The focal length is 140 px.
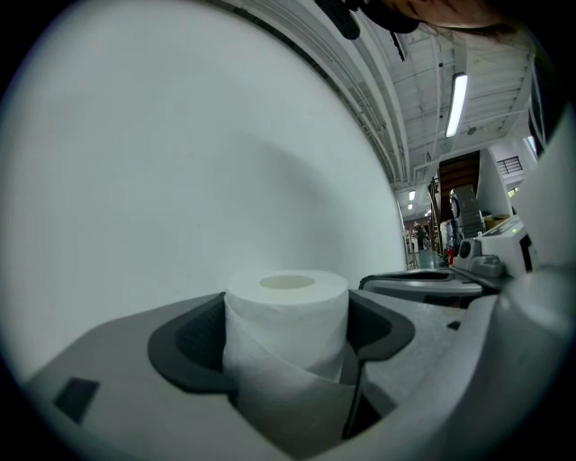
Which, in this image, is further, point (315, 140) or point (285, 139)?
point (315, 140)

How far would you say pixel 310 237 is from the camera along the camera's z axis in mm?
216

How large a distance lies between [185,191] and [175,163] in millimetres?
33

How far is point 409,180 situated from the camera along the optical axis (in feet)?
7.427

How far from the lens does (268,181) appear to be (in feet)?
0.586

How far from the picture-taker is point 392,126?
1101 millimetres

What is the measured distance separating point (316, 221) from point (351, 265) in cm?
16.0

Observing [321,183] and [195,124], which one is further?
[321,183]

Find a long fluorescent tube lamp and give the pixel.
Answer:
[457, 103]

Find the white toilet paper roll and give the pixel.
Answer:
(286,338)

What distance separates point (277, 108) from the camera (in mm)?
234

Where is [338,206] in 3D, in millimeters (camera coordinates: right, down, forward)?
(124, -58, 312)

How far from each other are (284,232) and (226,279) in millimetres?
93

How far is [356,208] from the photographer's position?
0.406m

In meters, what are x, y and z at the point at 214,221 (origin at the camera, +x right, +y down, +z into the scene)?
(-0.071, -0.008, 0.122)

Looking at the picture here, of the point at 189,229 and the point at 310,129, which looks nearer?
the point at 189,229

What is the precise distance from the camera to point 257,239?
0.496 feet

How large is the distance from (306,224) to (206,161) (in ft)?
0.530

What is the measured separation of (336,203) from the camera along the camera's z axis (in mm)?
306
